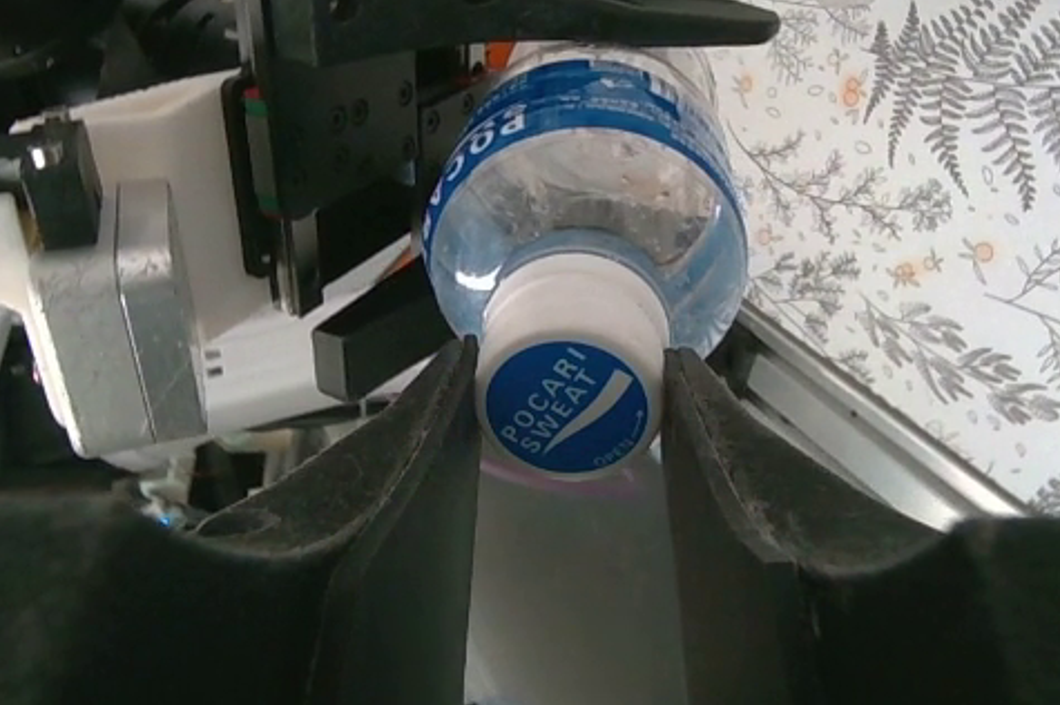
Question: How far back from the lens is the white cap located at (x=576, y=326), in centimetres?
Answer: 12.7 centimetres.

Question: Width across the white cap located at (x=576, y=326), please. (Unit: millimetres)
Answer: 27 millimetres.

